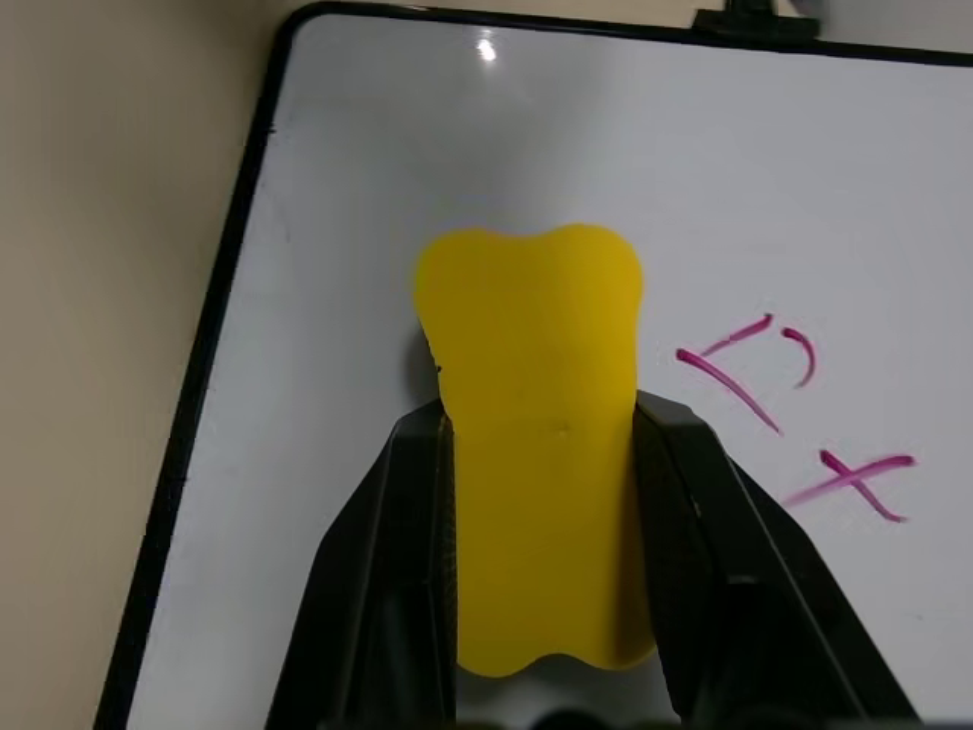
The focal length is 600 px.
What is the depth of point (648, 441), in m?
0.08
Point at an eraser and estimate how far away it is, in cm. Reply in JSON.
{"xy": [534, 441], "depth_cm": 8.8}
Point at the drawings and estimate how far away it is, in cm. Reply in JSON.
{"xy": [864, 475], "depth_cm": 11.0}
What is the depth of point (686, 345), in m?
0.12
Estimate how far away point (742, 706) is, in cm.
6.5
